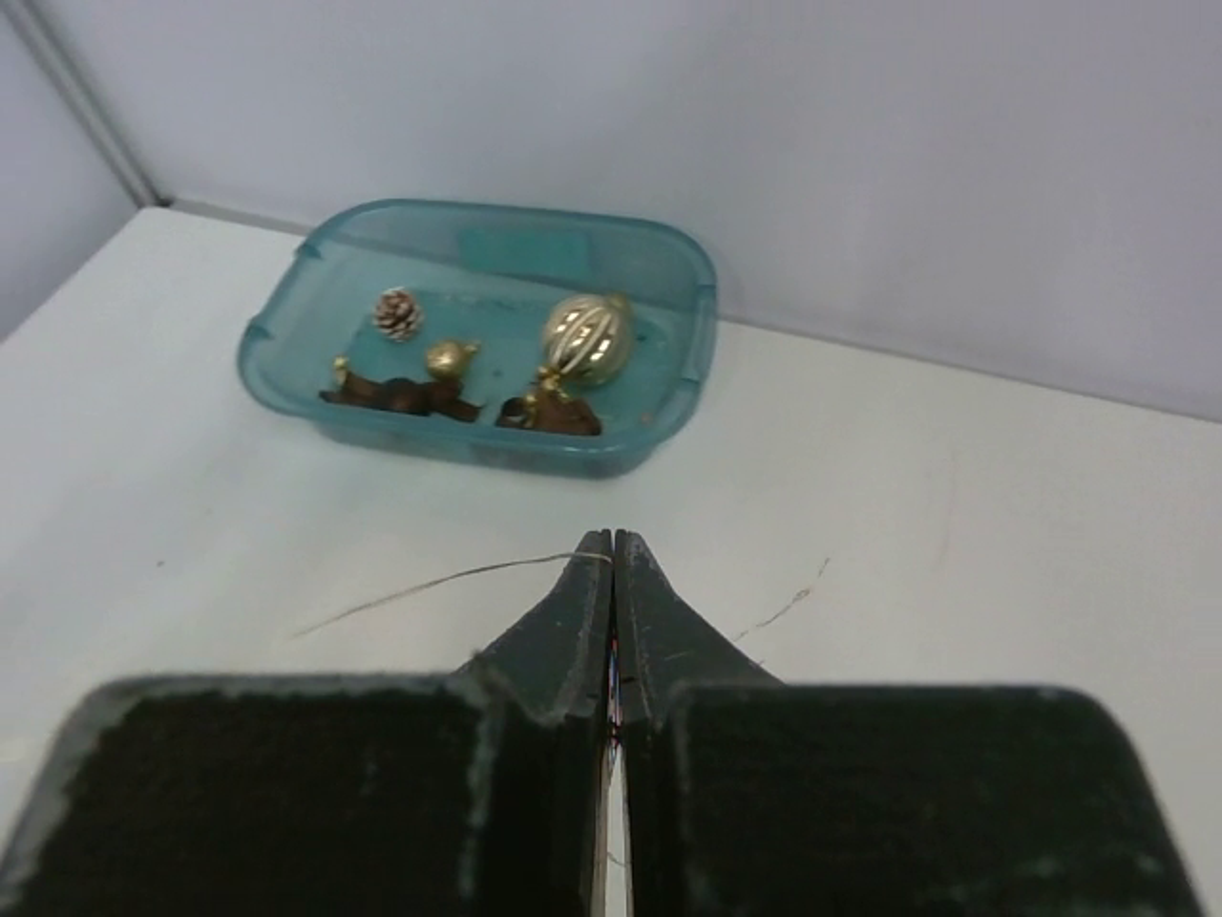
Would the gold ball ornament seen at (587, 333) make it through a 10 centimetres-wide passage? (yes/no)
yes
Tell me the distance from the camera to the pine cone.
67.0 centimetres
